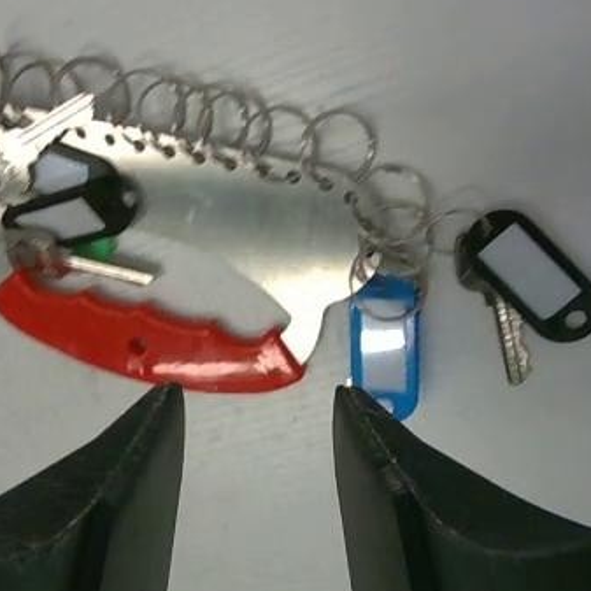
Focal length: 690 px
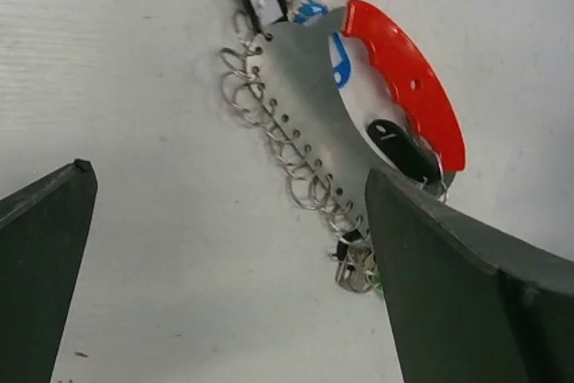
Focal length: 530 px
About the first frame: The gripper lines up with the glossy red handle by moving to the left.
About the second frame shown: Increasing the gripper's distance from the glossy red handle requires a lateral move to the left.
